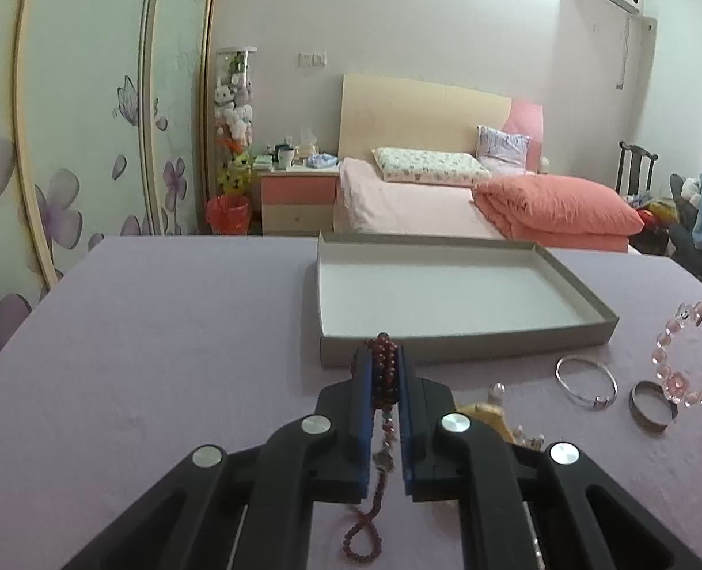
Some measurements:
closer one (the spot at pixel [203, 65], the spot at pixel [288, 500]): The spot at pixel [288, 500]
closer one (the spot at pixel [226, 21], the spot at pixel [480, 447]): The spot at pixel [480, 447]
closer one (the spot at pixel [300, 106], the spot at pixel [410, 569]): The spot at pixel [410, 569]
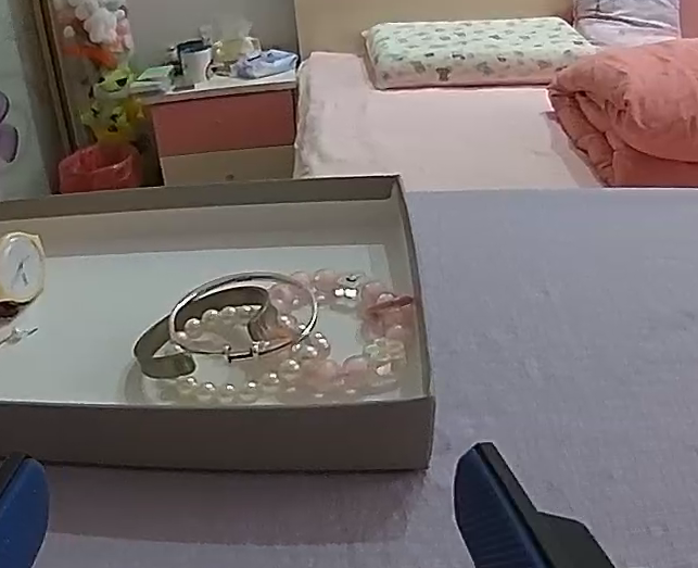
closer one (the spot at pixel [54, 161], the spot at pixel [515, 463]): The spot at pixel [515, 463]
closer one (the spot at pixel [523, 402], the spot at pixel [288, 237]): The spot at pixel [523, 402]
closer one (the spot at pixel [559, 301], the spot at pixel [190, 507]): The spot at pixel [190, 507]
